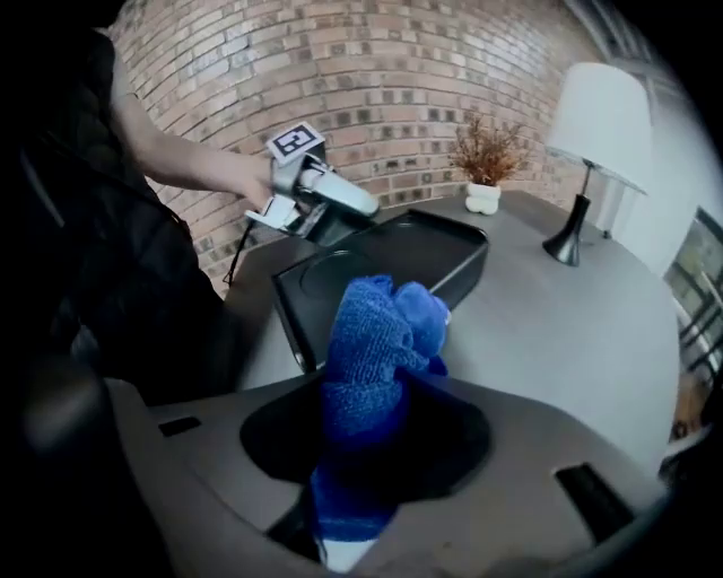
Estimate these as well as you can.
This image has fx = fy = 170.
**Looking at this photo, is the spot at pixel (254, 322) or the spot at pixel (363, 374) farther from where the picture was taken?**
The spot at pixel (254, 322).

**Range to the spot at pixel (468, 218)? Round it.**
0.40 m.

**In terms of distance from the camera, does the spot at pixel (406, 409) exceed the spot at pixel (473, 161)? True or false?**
False.

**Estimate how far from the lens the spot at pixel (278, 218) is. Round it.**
0.20 m.

